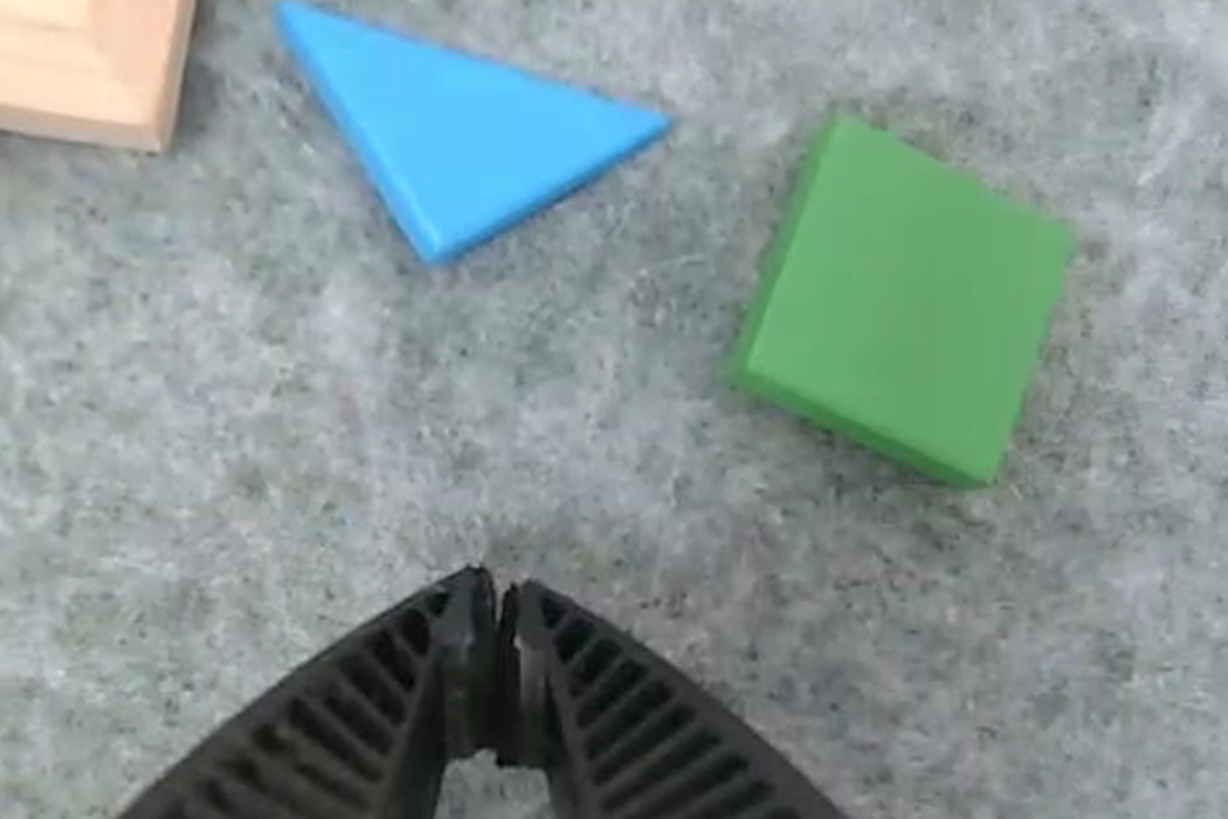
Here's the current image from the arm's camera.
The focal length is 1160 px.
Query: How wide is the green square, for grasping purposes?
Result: 4 cm wide.
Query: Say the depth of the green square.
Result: It's about 14 cm away.
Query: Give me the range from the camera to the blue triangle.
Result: Looks like 14 cm.
